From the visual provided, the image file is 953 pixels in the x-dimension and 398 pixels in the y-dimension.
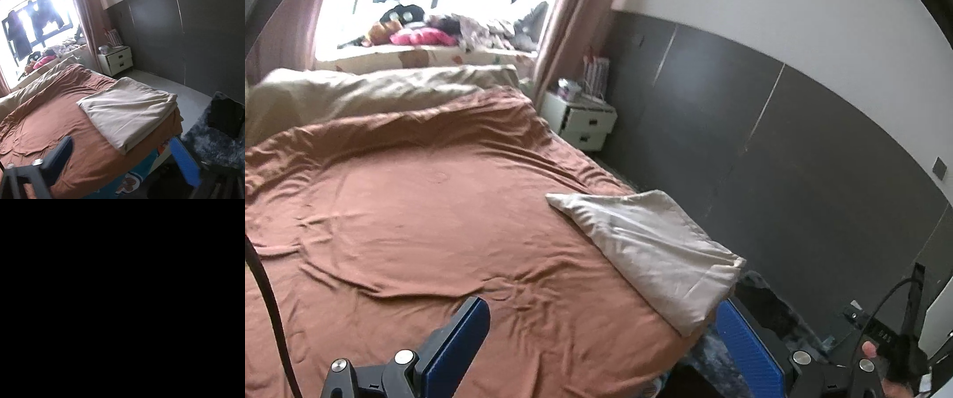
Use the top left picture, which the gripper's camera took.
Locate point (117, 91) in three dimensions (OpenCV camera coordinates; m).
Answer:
(-0.024, -0.038, 0.578)

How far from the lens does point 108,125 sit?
1.310ft

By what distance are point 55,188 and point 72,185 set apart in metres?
0.065

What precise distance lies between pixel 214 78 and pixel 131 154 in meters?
1.459

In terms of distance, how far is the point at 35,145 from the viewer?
425mm

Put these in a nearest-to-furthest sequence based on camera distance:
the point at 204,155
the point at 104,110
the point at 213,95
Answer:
the point at 104,110
the point at 204,155
the point at 213,95

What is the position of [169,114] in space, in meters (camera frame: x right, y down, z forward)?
(0.157, 0.049, 0.379)

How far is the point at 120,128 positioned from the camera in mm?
375

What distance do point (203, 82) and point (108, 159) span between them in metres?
1.547

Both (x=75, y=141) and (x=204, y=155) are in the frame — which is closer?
(x=75, y=141)

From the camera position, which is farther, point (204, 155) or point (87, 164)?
point (204, 155)

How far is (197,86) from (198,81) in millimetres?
70

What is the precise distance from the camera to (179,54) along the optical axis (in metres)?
1.444

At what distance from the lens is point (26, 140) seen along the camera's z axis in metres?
0.460

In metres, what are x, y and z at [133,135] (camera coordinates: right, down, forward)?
(0.032, 0.106, 0.336)

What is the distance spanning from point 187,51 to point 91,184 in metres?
1.657

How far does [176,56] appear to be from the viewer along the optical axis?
4.879ft

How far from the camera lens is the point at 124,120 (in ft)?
1.311

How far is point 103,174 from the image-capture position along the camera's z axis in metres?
0.294

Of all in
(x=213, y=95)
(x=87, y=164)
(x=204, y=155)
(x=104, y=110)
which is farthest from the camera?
(x=213, y=95)

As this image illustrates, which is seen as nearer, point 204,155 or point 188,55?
point 204,155

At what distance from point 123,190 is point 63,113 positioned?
18.47 inches

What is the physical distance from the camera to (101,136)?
1.333 feet
